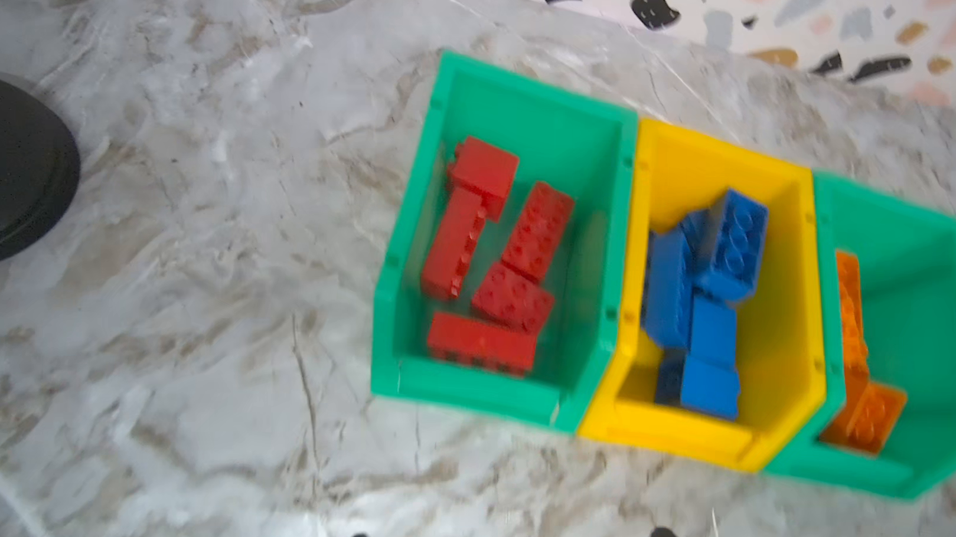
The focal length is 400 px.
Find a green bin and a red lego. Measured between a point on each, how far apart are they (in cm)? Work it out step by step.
Green bin: pixel (570, 134), depth ≈ 25.1 cm
Red lego: pixel (463, 220), depth ≈ 25.2 cm
Difference across the image ≈ 8.4 cm
Depth difference = 25.2 - 25.1 = 0.1 cm
Distance = sqrt(difference across the image^2 + depth difference^2) = sqrt(8.4^2 + 0.1^2) = 8.4 cm
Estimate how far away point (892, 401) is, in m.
0.274
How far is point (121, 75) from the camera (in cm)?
26.5
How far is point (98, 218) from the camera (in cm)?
24.2
